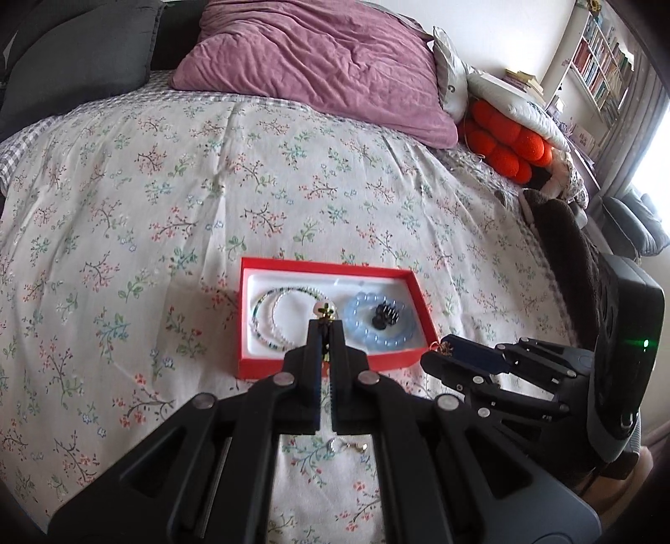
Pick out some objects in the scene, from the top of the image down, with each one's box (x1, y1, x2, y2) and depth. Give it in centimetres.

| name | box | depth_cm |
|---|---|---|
| white pillow | [433, 27, 468, 123] | 61.4 |
| red and white box | [237, 257, 438, 379] | 25.0 |
| beaded bracelet | [250, 287, 326, 352] | 19.8 |
| beaded bracelet | [343, 292, 416, 351] | 23.6 |

